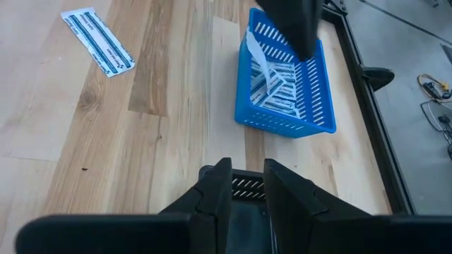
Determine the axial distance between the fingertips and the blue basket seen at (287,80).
About 9.5 inches, forward only.
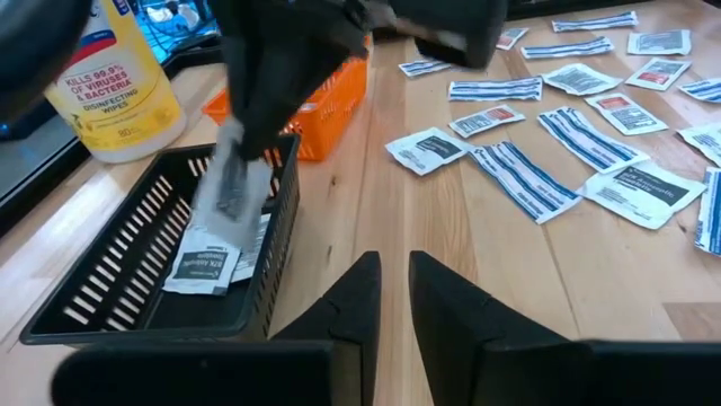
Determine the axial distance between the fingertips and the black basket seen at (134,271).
About 4.1 inches, forward only.
